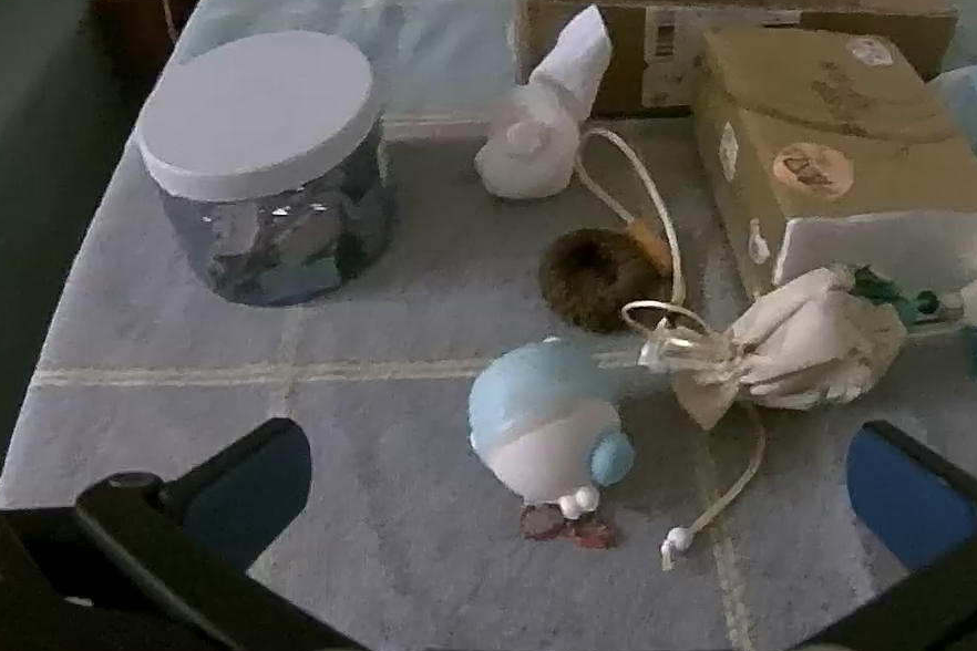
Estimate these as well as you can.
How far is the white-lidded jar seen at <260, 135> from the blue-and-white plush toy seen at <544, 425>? 14.8 centimeters
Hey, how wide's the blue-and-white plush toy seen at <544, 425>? 5.2 centimeters
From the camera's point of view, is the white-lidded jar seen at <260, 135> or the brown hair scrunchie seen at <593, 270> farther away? the brown hair scrunchie
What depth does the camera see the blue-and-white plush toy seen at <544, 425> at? 23.5 centimeters
